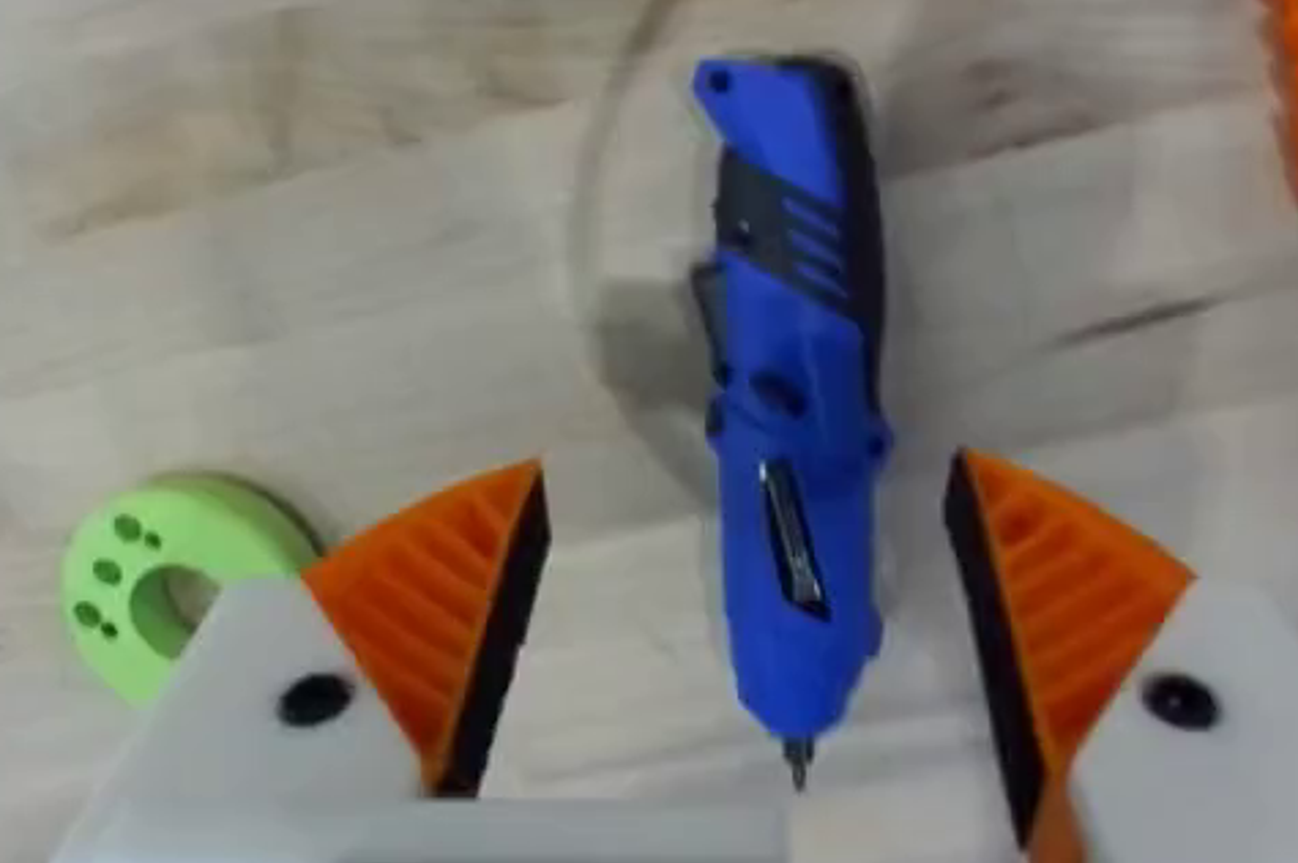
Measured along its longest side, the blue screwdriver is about 0.22 metres.
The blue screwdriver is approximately 0.05 metres in width.
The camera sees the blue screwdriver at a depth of 0.28 metres.
